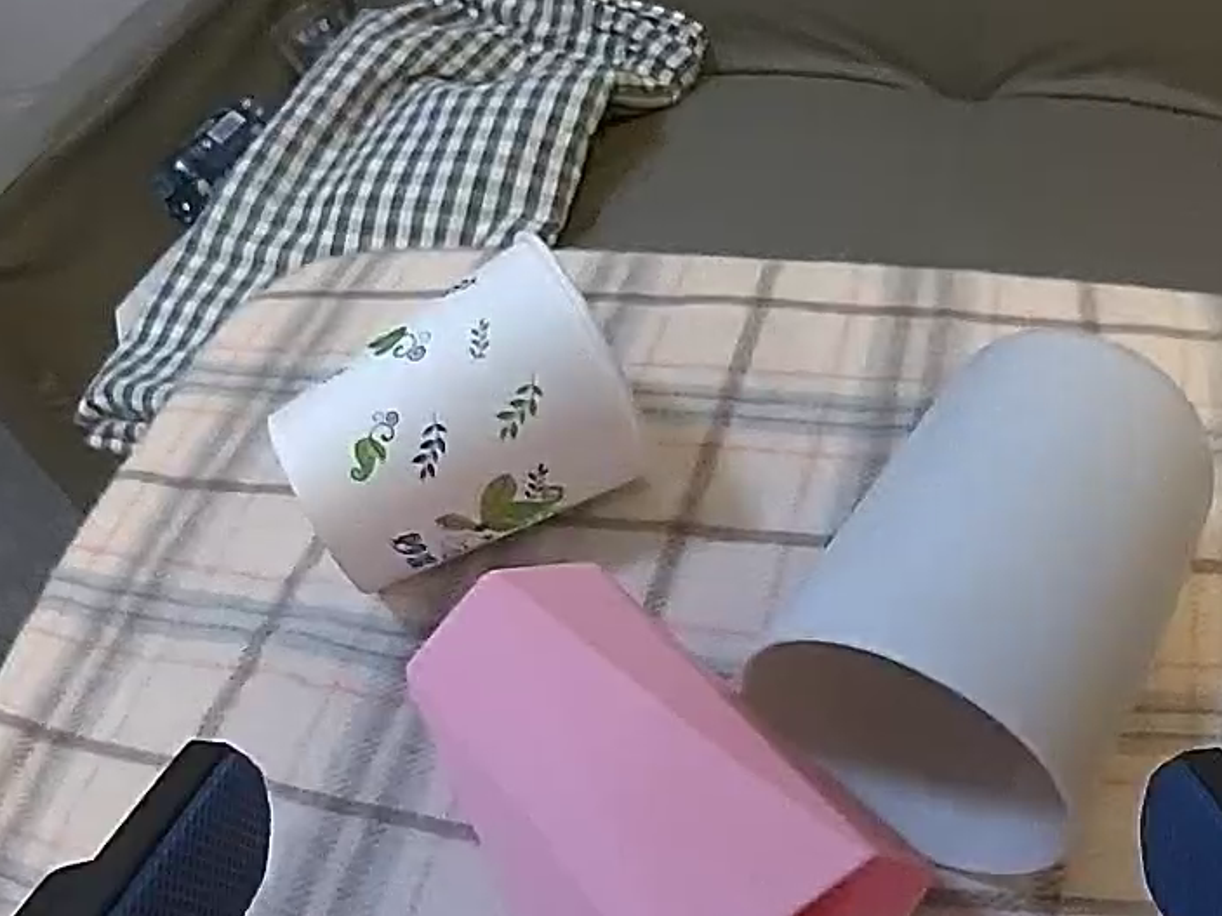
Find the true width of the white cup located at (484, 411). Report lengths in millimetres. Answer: 80 millimeters.
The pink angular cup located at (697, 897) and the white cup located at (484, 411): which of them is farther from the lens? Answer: The white cup.
